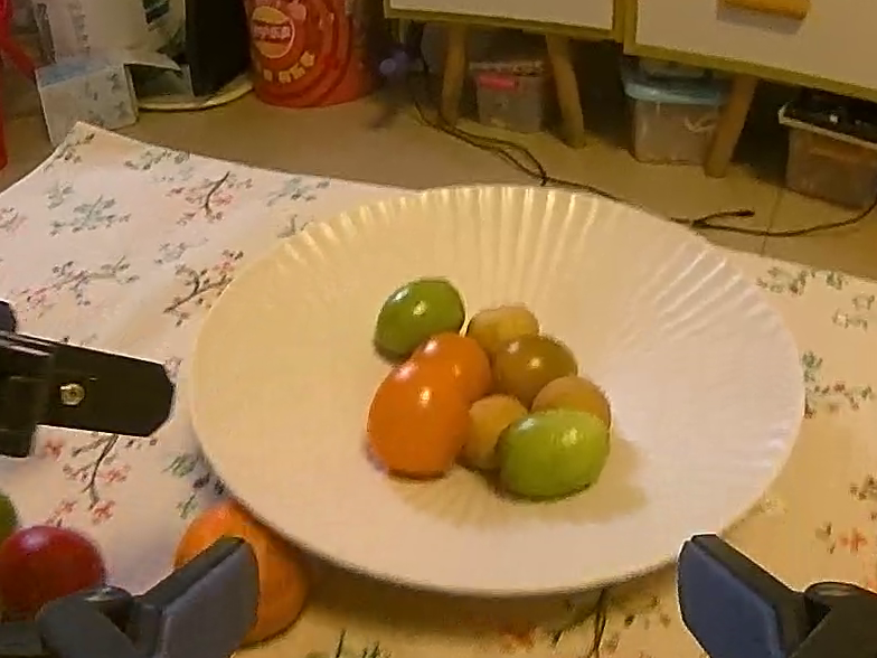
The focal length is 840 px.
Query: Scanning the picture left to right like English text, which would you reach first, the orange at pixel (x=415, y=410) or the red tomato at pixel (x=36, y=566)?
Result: the red tomato
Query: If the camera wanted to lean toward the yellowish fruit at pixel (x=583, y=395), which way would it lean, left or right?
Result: right
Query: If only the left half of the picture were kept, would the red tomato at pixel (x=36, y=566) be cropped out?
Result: no
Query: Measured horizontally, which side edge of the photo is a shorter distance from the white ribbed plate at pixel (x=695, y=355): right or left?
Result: right
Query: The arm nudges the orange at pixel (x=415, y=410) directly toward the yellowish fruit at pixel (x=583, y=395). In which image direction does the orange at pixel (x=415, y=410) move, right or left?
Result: right
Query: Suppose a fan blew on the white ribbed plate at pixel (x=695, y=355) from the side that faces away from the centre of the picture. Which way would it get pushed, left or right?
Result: left
